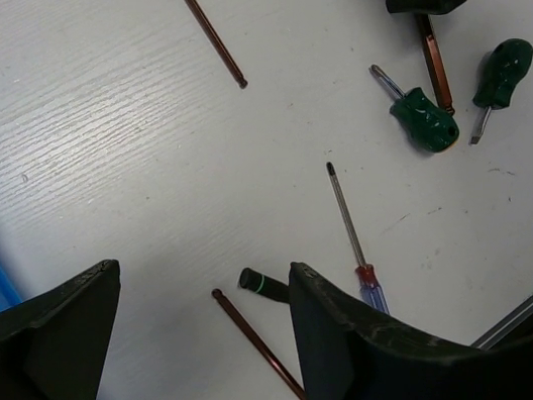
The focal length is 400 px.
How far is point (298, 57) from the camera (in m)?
0.332
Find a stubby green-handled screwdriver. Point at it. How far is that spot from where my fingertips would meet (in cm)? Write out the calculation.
Where the fingertips would meet: pixel (202, 270), depth ≈ 14.9 cm
Stubby green-handled screwdriver: pixel (508, 65), depth ≈ 35.6 cm
Forward = object depth - fingertip depth = 35.6 - 14.9 = 20.7 cm
Right of the fingertips ≈ 27.1 cm
Down from the fingertips ≈ -16.3 cm
Total distance = sqrt(forward^2 + right^2 + down^2) = sqrt(20.7^2 + 27.1^2 + (-16.3)^2) = 37.8 cm
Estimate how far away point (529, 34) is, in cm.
39.1
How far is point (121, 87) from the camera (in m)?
0.299
